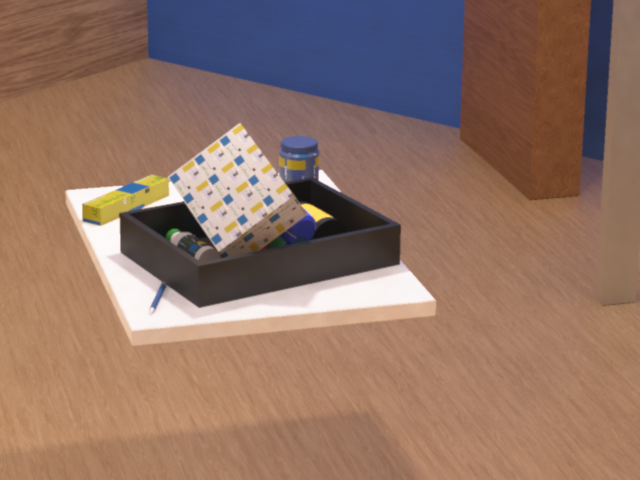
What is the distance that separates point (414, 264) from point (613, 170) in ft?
2.18

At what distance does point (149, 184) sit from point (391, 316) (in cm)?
67.5

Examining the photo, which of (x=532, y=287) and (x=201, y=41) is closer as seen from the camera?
(x=532, y=287)

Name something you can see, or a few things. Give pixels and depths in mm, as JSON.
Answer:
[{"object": "bottle", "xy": [192, 245], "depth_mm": 3428}]

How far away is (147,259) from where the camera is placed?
3.42 meters

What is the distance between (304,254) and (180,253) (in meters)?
0.21

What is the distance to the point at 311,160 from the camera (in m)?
3.71

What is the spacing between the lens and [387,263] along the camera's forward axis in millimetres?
3453

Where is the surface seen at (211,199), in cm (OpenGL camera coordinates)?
(-18.6, 6.9, -336.8)

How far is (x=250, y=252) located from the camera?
10.853 feet

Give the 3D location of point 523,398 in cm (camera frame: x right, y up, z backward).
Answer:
(46.6, -36.3, -450.8)

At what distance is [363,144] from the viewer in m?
6.29

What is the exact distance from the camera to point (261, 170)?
335.9 cm

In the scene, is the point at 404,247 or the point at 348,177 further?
the point at 348,177

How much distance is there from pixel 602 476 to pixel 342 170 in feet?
6.86

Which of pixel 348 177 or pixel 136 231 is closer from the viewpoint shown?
pixel 136 231

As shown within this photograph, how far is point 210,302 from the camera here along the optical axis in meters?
3.28

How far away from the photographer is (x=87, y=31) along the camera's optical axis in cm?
695.8
